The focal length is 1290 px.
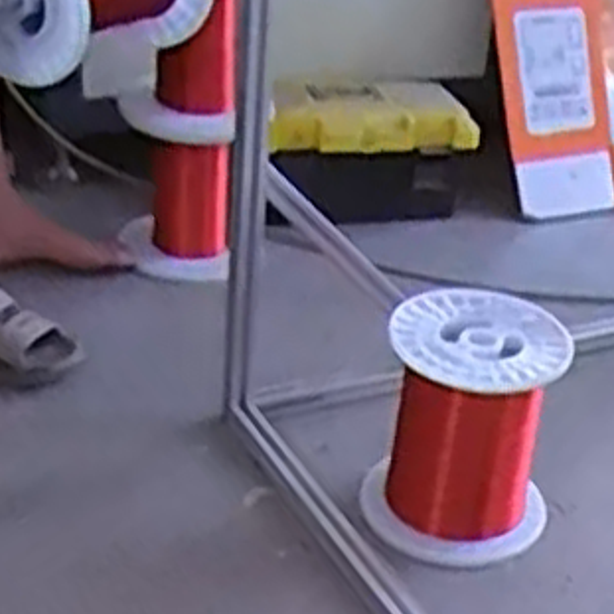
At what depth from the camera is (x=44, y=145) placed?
6.918ft

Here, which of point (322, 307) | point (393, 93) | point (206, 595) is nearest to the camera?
point (206, 595)

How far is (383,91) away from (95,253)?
0.509 m

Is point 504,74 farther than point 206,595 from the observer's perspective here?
Yes

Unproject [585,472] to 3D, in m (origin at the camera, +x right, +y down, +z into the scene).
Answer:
(0.343, 0.204, 1.560)

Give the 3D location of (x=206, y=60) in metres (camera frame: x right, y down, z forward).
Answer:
(-0.123, -0.309, 1.691)

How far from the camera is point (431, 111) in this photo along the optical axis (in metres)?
2.054

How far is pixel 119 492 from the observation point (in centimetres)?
144.5

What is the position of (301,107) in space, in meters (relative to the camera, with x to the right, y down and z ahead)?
(-0.006, -0.305, 2.043)

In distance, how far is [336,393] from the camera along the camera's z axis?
1598mm

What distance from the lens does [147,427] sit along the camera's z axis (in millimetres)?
1558

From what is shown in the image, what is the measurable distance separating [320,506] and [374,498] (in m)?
0.064

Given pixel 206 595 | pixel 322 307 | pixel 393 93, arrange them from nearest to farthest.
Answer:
1. pixel 206 595
2. pixel 322 307
3. pixel 393 93

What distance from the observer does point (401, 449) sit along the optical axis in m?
1.435

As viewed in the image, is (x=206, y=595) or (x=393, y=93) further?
(x=393, y=93)

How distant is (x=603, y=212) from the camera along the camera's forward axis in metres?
2.173

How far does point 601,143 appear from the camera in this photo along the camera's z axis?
85.76 inches

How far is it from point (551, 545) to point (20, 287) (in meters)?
0.811

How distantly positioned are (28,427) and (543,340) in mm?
602

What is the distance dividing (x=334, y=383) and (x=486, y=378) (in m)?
0.340

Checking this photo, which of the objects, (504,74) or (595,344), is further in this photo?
(504,74)

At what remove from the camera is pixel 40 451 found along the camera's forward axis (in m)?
1.490

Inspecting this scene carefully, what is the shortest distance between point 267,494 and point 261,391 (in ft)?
0.535
